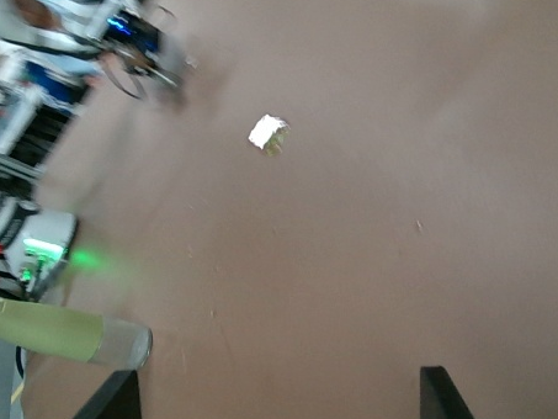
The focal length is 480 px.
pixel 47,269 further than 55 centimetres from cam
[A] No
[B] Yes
B
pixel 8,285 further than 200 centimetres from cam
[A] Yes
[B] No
B
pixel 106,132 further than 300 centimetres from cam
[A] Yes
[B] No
B
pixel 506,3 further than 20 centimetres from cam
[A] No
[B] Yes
B
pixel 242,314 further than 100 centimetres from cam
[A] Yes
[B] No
B
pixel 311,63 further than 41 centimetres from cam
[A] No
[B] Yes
B
